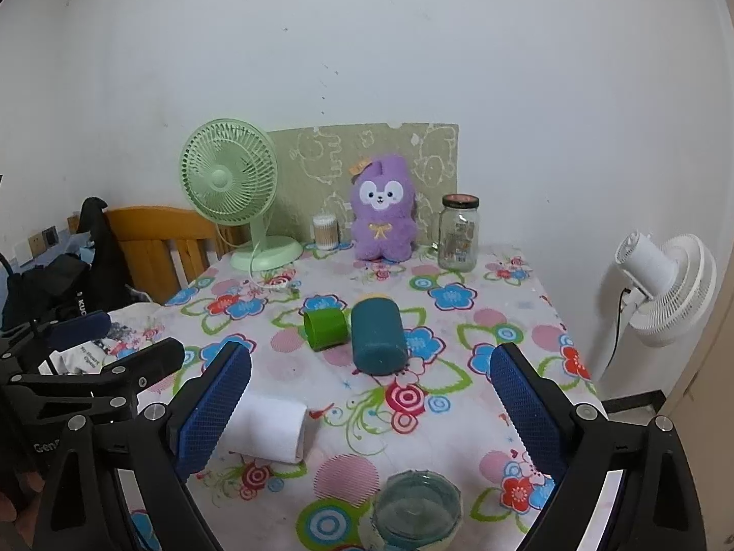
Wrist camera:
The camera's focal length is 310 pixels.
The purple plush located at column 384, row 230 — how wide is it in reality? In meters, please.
0.128 m
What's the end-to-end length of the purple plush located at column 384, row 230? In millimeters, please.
225 mm
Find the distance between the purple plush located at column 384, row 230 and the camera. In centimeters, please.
63.9 cm
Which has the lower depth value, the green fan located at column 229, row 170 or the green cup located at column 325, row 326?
the green cup
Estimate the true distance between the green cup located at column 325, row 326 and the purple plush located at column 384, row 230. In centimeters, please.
29.6 cm
